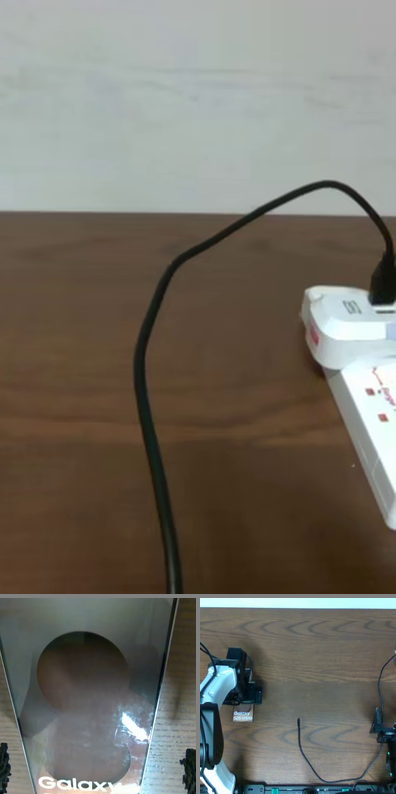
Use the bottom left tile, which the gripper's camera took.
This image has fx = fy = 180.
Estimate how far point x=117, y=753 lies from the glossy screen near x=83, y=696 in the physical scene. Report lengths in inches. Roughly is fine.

2in.

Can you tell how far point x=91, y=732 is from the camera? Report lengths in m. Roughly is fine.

0.11m.

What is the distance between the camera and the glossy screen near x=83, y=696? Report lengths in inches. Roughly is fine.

4in.

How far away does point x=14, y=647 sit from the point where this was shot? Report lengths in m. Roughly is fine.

0.08m.

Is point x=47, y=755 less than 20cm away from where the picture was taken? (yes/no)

Yes.

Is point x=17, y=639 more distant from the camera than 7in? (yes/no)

No.

